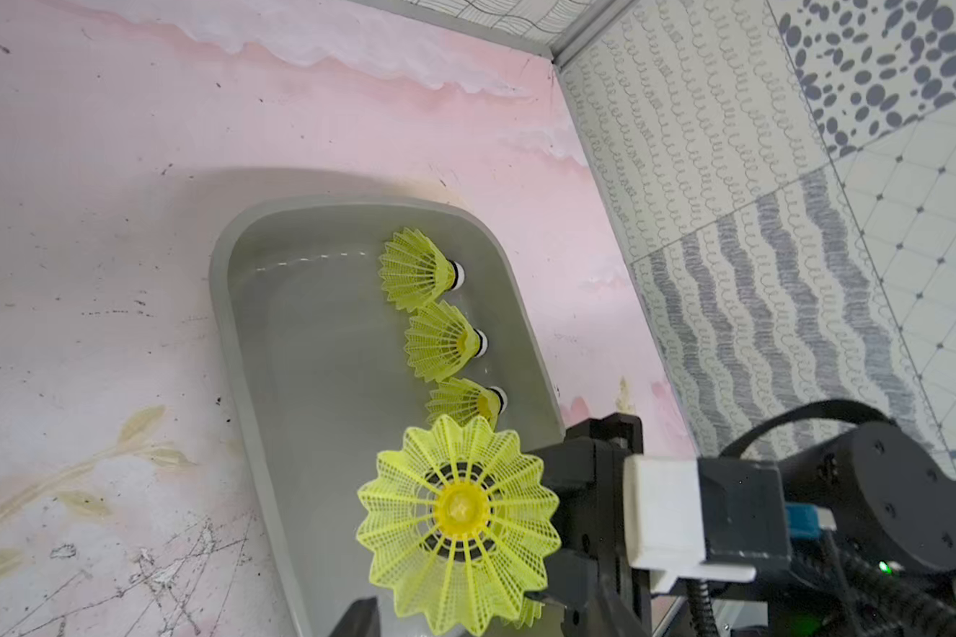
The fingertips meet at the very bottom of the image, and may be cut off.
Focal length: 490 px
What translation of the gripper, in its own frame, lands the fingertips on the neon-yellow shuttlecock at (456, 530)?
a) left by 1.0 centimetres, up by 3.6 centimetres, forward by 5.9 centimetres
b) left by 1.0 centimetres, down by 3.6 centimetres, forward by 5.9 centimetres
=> b
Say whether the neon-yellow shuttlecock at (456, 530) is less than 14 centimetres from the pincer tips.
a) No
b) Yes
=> b
